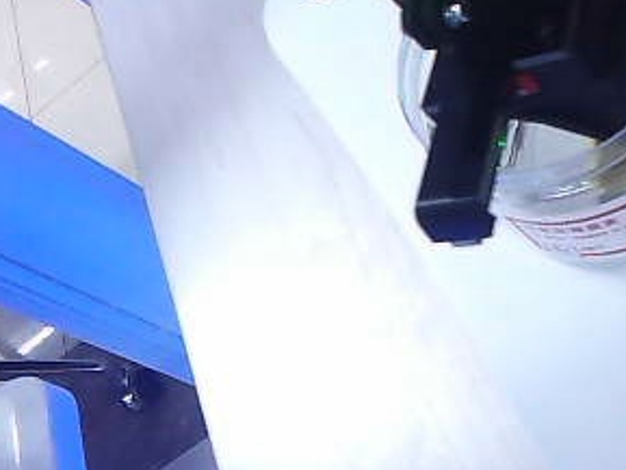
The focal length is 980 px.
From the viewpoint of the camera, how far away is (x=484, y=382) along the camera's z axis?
1.259ft

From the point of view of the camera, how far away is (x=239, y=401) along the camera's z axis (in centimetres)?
45.6

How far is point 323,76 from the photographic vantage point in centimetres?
42.6

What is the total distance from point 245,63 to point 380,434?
0.236 meters

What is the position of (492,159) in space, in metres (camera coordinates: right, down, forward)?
(0.040, -0.017, 0.215)

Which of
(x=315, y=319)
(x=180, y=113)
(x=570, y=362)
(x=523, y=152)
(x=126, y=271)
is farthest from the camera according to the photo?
(x=126, y=271)

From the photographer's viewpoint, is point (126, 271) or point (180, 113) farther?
point (126, 271)

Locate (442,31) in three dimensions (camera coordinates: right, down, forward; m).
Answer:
(0.030, -0.047, 0.222)

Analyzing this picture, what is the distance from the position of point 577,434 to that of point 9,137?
62.2 centimetres

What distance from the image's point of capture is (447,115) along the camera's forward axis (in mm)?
223

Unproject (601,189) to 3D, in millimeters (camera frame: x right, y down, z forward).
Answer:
(80, -13, 267)

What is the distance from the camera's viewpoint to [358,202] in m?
0.459

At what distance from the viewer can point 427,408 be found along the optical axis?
39.6 centimetres

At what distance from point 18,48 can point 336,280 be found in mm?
1961

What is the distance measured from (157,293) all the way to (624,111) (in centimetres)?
70.2

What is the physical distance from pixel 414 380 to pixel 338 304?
0.057 m

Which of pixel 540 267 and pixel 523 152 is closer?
pixel 523 152

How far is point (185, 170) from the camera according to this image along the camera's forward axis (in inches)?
21.42

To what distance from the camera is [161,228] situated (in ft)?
1.761

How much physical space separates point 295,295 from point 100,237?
43.8 centimetres

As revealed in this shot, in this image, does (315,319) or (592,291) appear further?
(315,319)

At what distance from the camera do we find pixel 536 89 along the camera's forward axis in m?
0.230

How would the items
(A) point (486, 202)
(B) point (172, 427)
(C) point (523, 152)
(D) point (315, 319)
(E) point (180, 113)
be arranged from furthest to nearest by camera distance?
(B) point (172, 427), (E) point (180, 113), (D) point (315, 319), (C) point (523, 152), (A) point (486, 202)
